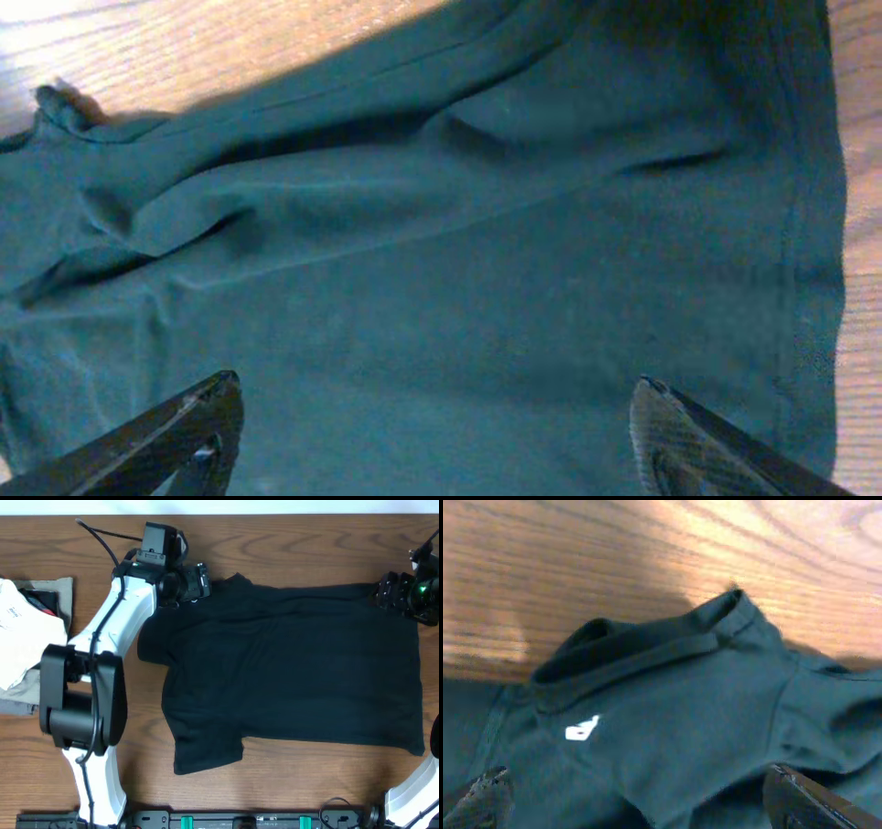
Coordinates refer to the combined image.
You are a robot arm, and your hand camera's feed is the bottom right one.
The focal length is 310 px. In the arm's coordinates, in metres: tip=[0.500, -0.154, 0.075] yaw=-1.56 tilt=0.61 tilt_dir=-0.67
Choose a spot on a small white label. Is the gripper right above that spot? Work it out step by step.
Small white label: at (582, 729)
Spot straight below the gripper: (584, 739)
Offset right in the picture ≈ -0.001 m
Offset up in the picture ≈ 0.005 m
Picture right, in the arm's axes = (cos(yaw), sin(yaw)) = (cos(-1.56), sin(-1.56)) = (0.011, -1.000)
Picture up, in the arm's axes = (-sin(yaw), cos(yaw)) = (1.000, 0.011)
Move = offset right × picture right + offset up × picture up = -0.001 × (0.011, -1.000) + 0.005 × (1.000, 0.011) = (0.005, 0.001) m
New position = tip + move = (0.500, -0.154) + (0.005, 0.001) = (0.505, -0.153) m
Distance to move = √(0.005² + 0.001²) = 0.005 m
Lined up (within 0.02 m)? 0.005 < 0.02, so yes
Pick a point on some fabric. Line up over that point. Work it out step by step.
Fabric: at (638, 776)
Spot straight below the gripper: (584, 739)
Offset right in the picture ≈ 0.028 m
Offset up in the picture ≈ -0.021 m
Picture right, in the arm's axes = (cos(yaw), sin(yaw)) = (cos(-1.56), sin(-1.56)) = (0.011, -1.000)
Picture up, in the arm's axes = (-sin(yaw), cos(yaw)) = (1.000, 0.011)
Move = offset right × picture right + offset up × picture up = 0.028 × (0.011, -1.000) + (-0.021) × (1.000, 0.011) = (-0.021, -0.028) m
New position = tip + move = (0.500, -0.154) + (-0.021, -0.028) = (0.479, -0.182) m
Distance to move = √((-0.021)² + (-0.028)²) = 0.035 m
Lined up before moving (within 0.02 m)? 0.035 ≥ 0.02, so no
